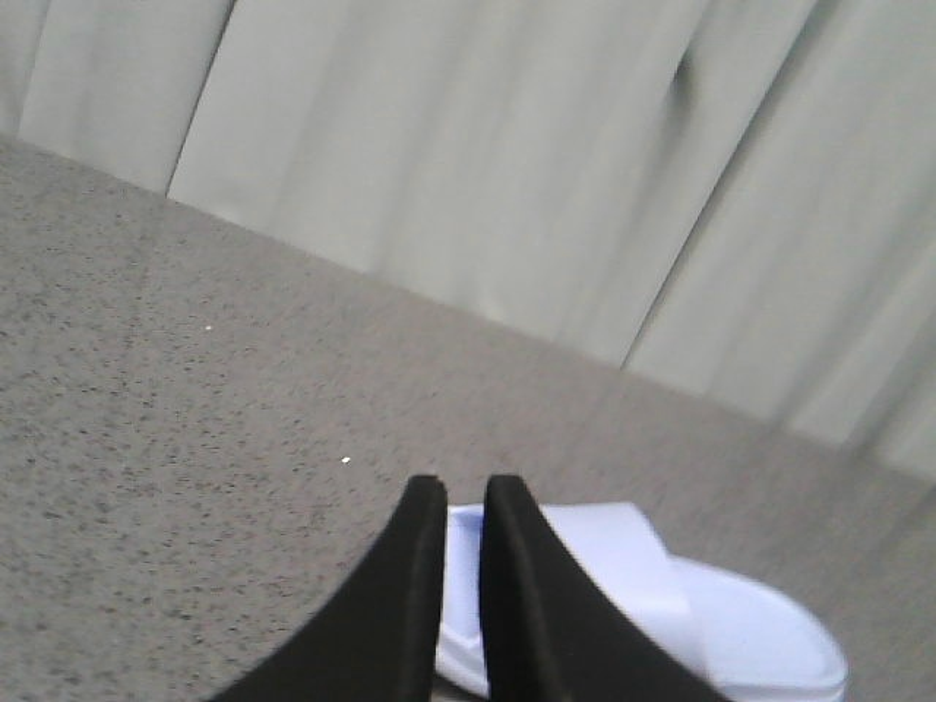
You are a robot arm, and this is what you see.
- What horizontal-and-vertical displacement aligns the gripper with the slipper near (733, 629)?
- right by 5.1 in / down by 7.4 in
- What depth would a depth sensor at the camera report for the slipper near (733, 629)?
- around 13.8 in
